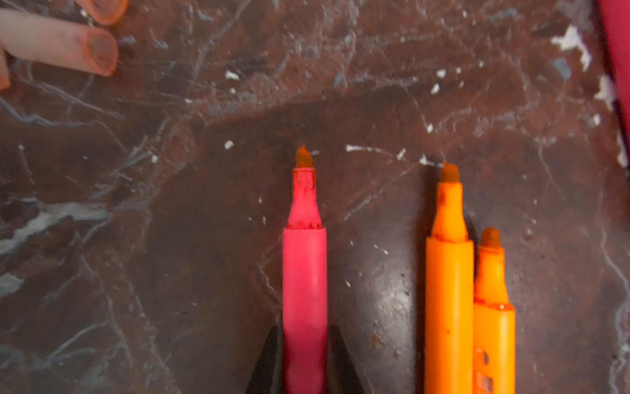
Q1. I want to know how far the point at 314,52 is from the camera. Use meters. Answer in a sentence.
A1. The z-distance from the camera to the point at 314,52 is 0.101 m.

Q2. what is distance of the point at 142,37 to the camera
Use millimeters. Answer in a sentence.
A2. The range from the camera to the point at 142,37 is 100 mm.

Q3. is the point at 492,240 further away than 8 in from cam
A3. No.

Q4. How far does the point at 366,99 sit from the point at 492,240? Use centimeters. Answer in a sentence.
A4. Between the point at 492,240 and the point at 366,99, the distance is 6.8 cm.

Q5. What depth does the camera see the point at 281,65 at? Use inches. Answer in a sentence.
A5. The depth of the point at 281,65 is 4.0 in.

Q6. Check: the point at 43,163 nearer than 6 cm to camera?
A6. No.

